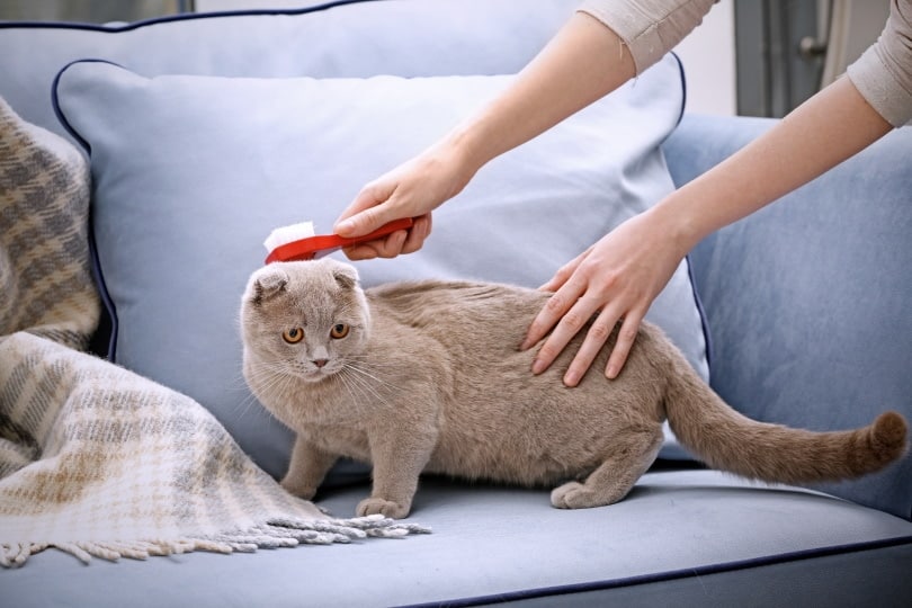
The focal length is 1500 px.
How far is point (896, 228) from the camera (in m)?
1.423
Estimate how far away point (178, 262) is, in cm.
150.9
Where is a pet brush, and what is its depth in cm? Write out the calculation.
Location: (318, 243)
Edges: (266, 248), (411, 225)
Size in pixels = sqrt((411 - 266)^2 + (248 - 225)^2) = 147 px
Physical size ≈ 14.1 cm
Distance from the camera = focal length * physical size / size in pixels = 1500 * 14.1 / 147 = 143.9 cm
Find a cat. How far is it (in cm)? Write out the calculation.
Location: (489, 398)
Edges: (246, 348), (899, 456)
Size in pixels = sqrt((899 - 246)^2 + (456 - 348)^2) = 662 px
Physical size ≈ 64.2 cm
Distance from the camera = focal length * physical size / size in pixels = 1500 * 64.2 / 662 = 145.5 cm
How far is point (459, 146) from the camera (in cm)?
143.8
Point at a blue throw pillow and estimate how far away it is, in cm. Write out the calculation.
Location: (312, 169)
Edges: (96, 218), (668, 173)
Size in pixels = sqrt((668 - 96)^2 + (218 - 173)^2) = 574 px
Physical size ≈ 59.3 cm
Distance from the camera = focal length * physical size / size in pixels = 1500 * 59.3 / 574 = 155.0 cm
